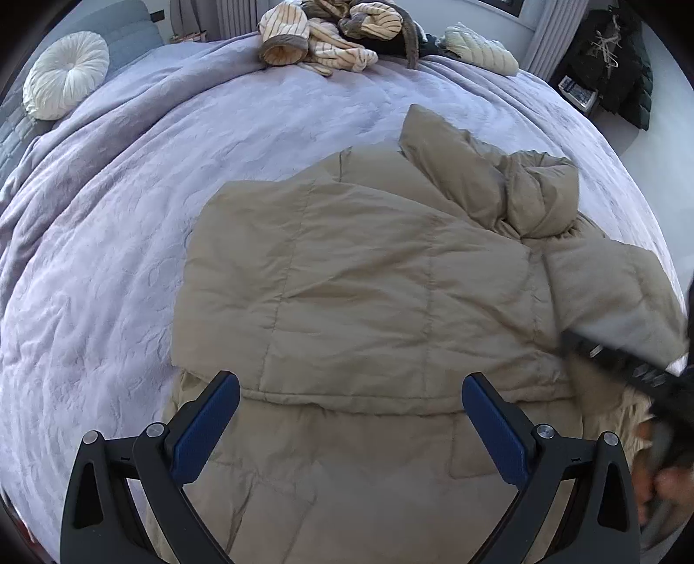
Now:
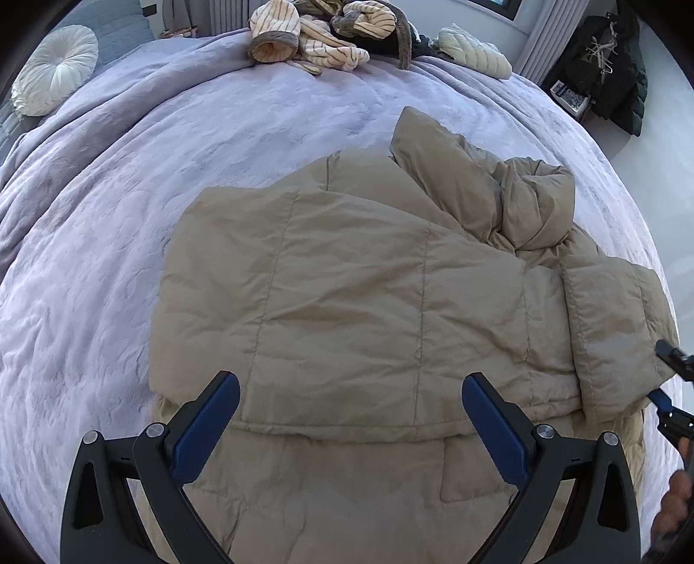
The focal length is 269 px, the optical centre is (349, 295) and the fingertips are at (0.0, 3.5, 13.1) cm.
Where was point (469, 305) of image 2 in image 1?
[474, 284]
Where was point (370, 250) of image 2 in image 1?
[380, 234]
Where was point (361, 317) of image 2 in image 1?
[372, 294]
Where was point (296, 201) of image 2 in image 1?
[311, 191]
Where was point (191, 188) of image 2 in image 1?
[210, 184]
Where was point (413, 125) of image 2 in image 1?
[419, 121]
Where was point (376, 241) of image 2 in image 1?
[386, 226]
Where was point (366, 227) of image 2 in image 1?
[376, 214]
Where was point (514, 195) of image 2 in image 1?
[517, 185]
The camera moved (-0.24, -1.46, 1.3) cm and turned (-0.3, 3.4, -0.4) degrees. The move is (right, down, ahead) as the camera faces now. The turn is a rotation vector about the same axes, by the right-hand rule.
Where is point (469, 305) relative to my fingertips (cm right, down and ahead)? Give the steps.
Match in image 1: (474, 284)
Lens distortion: too large to triangulate
Depth: about 17.3 cm
Right of the camera: about 8.3 cm
Down from the camera: about 0.7 cm
From the fingertips = (right, down, depth) - fingertips = (8.3, 0.7, 17.3) - (0.0, 3.5, 13.1) = (8.3, -2.8, 4.2) cm
Between the fingers? no
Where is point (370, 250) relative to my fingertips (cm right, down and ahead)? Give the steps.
Match in image 1: (380, 234)
Lens distortion: small
Without the rotation = (380, 234) rotated by (0.3, -3.4, 0.4) degrees = (364, 233)
Disparity in y = 233 - 250 = -17 px
Pixels from centre = 233 - 295 = -62 px
Depth = (focal length * move down - pixels from centre * move ahead) / disparity = (269 * (-1.46) - (-62) * 1.3) / (-17) = (-392.74 - (-80.6)) / (-17) = -312.14 / (-17) = 18.4 cm
Right of the camera = (x - centre x) * depth / focal length = (370 - 349) * 18.4 / 269 = 1.4 cm
Down from the camera = (y - centre y) * depth / focal length = (250 - 295) * 18.4 / 269 = -3.1 cm
From the fingertips = (right, down, depth) - fingertips = (1.4, -3.1, 18.4) - (0.0, 3.5, 13.1) = (1.4, -6.6, 5.3) cm
Between the fingers? no
